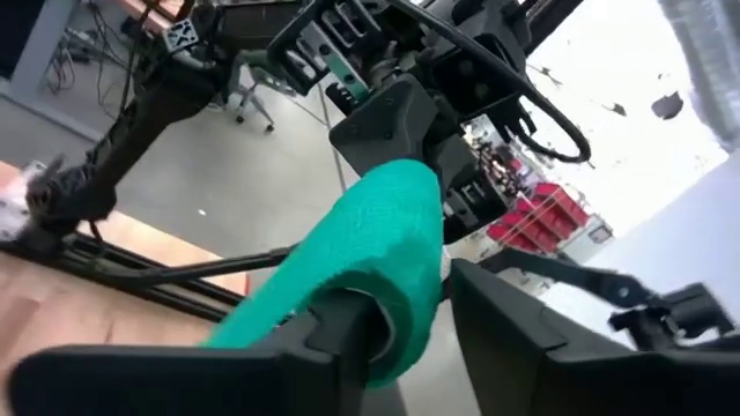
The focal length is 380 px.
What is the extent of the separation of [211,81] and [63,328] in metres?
0.41

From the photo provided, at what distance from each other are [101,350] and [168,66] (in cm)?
47.1

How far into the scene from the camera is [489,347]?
76mm

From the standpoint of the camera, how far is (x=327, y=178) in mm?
3778

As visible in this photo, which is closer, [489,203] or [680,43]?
[489,203]

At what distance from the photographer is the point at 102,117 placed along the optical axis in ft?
6.53

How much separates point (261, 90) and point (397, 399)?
309.7 centimetres

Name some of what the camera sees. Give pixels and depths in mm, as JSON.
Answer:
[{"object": "green bandage", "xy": [370, 249], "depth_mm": 91}]

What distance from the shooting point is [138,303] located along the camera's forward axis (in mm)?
631

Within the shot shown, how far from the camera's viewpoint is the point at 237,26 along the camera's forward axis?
0.40 meters

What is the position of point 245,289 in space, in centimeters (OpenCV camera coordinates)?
(-27.8, 17.2, 82.1)

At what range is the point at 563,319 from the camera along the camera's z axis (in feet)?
0.22

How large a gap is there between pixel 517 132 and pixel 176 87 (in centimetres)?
38.6

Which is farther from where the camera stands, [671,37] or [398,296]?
[671,37]

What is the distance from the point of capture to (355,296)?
0.08 m

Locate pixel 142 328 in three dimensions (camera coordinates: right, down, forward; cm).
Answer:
(-37.5, 19.2, 60.6)

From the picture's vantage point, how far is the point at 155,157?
2233 mm

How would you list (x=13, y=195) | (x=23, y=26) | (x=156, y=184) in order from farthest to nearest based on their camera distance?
(x=156, y=184) → (x=23, y=26) → (x=13, y=195)
